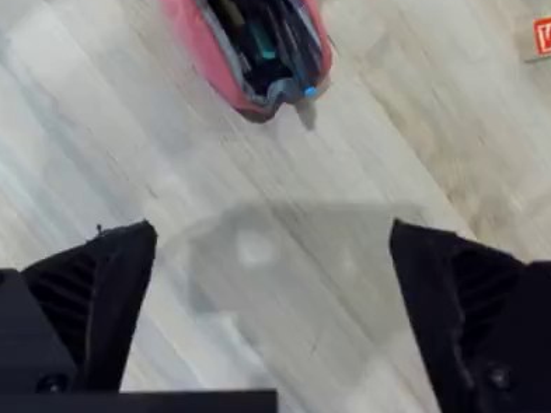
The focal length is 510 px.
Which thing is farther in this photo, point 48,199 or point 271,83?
point 48,199

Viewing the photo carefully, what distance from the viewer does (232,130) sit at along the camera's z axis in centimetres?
45.9

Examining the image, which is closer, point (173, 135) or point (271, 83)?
point (271, 83)

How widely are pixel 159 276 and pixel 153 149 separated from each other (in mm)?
115

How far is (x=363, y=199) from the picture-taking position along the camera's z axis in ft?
1.537

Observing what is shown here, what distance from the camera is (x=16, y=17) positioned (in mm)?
444

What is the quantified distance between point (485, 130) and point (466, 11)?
110mm

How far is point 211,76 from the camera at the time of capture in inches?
15.69

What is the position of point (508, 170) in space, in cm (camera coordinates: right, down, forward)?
(21.4, -3.4, 47.5)

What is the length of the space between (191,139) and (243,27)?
4.38 inches

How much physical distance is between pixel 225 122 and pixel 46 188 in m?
0.168

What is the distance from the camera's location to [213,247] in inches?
18.24

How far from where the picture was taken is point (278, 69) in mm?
407

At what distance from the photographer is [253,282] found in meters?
0.467

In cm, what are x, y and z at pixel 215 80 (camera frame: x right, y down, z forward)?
(-4.7, -9.9, 39.8)

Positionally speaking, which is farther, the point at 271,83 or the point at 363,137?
the point at 363,137

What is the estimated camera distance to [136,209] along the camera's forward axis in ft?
1.502

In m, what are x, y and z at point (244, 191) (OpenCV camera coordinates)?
(-0.028, -0.014, 0.462)

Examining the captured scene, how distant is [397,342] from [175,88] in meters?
0.307

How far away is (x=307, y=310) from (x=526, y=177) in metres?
0.236

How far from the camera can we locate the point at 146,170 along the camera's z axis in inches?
17.98
